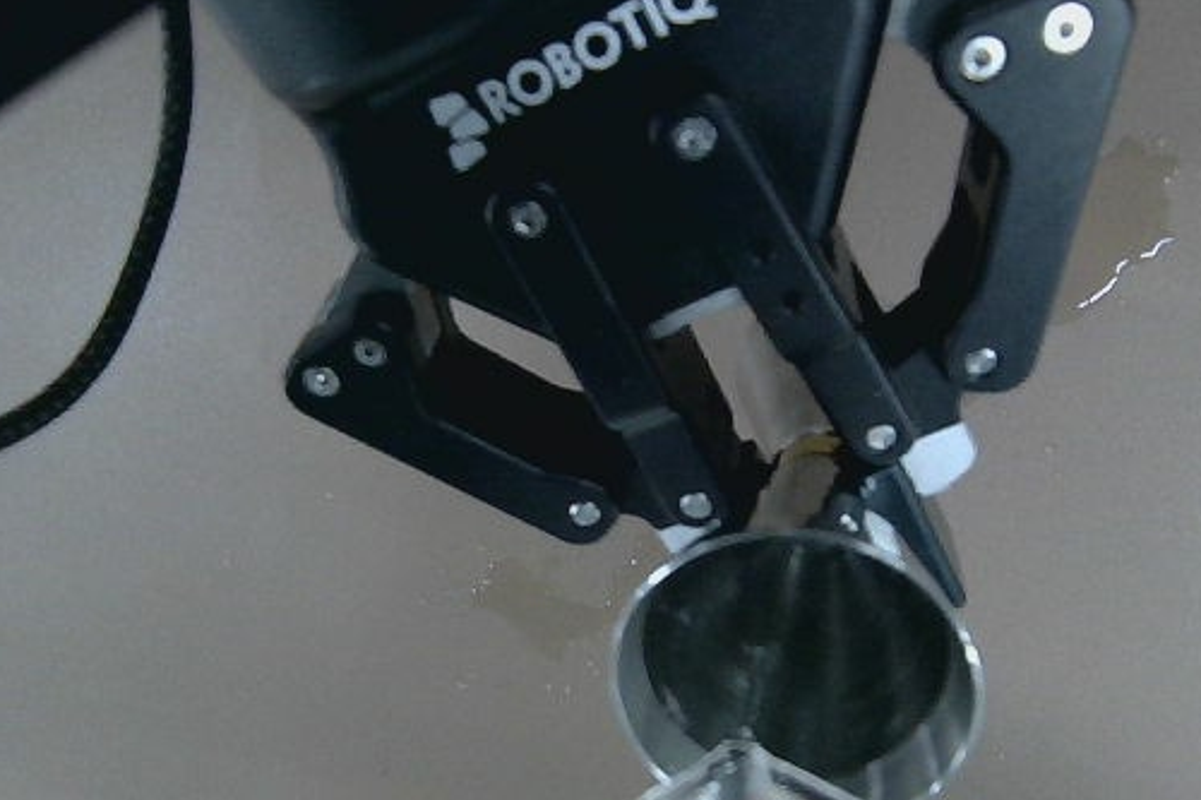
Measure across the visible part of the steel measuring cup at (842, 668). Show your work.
True size ≈ 5.7 cm
Edges: (619, 636), (982, 689)
Size in pixels = √((982 - 619)² + (689 - 636)²) = 367 px
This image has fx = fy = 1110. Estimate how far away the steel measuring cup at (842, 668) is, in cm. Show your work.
Distance from the camera = focal length × true size / size in pixels = 1110 × 5.7 / 367 = 17.2 cm
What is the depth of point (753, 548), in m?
0.167
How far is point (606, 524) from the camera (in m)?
0.189
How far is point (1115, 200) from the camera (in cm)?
35.5
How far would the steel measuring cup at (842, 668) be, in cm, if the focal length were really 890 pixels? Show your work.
Distance from the camera = focal length × true size / size in pixels = 890 × 5.7 / 367 = 13.8 cm
